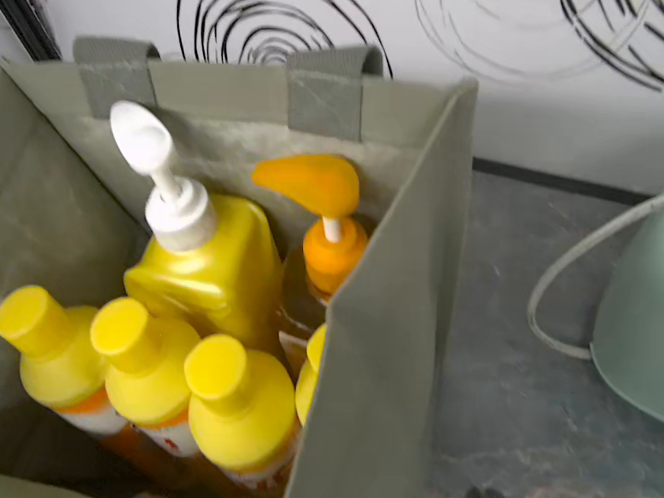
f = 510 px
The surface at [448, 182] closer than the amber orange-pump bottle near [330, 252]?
yes
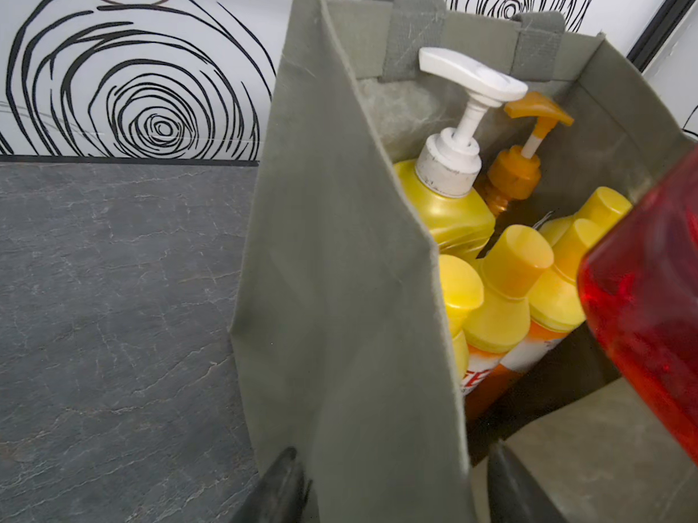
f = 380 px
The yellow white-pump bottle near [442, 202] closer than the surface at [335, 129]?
no
